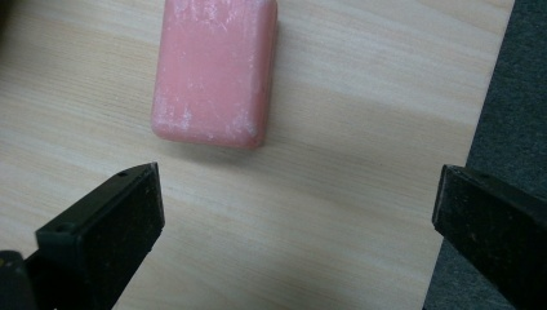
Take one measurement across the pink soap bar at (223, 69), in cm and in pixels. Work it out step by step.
Physical span ≈ 5.2 cm
Edge pixels: (159, 63), (270, 75)
Apparent span = √((270 − 159)² + (75 − 63)²) = 112 px
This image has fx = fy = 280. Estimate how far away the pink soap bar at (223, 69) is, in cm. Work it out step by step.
Distance from the camera = focal length × physical span ÷ apparent span = 280 × 5.2 ÷ 112 = 13.0 cm
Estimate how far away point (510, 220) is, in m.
0.066
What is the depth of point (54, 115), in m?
0.170
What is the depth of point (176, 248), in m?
0.160
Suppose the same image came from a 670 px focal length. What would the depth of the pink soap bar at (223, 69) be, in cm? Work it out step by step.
Distance from the camera = focal length × physical span ÷ apparent span = 670 × 5.2 ÷ 112 = 31.1 cm
